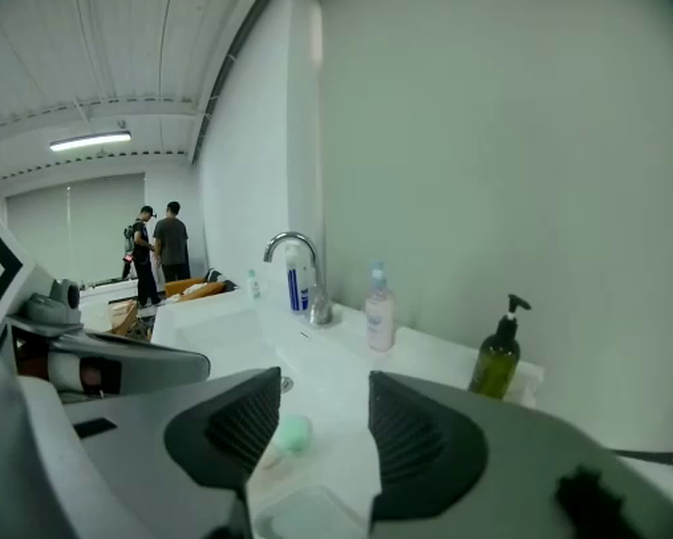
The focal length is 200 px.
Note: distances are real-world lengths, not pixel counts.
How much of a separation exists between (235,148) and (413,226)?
1.320 m

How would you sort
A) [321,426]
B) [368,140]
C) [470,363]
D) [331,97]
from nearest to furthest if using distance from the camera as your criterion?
1. [470,363]
2. [321,426]
3. [368,140]
4. [331,97]

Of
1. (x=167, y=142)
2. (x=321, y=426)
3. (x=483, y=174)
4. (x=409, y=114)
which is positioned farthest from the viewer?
(x=167, y=142)

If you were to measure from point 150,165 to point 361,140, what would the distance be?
15.320 feet

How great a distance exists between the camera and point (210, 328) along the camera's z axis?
0.597 metres

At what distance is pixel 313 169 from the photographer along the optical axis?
30.55 inches

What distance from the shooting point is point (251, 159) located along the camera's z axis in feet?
3.170

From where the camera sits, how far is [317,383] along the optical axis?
0.473 metres

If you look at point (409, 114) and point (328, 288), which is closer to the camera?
point (409, 114)

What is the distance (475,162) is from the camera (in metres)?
0.409

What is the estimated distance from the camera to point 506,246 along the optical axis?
0.397m

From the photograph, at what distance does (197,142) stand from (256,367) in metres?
3.853

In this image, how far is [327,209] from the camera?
2.667 feet

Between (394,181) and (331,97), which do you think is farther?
(331,97)

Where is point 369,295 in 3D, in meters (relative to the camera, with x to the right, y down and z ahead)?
(0.068, 0.053, 0.402)

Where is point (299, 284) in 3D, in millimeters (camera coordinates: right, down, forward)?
(-110, 45, 582)

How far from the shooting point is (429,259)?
0.544 metres

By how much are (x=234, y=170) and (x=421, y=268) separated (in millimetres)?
1362

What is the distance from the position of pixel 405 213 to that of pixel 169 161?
4823 mm

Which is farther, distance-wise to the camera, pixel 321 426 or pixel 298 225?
pixel 298 225

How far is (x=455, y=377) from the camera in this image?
0.307m

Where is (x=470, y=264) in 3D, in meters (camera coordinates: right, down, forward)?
(0.346, -0.013, 0.466)

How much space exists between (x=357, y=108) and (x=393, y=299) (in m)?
0.687
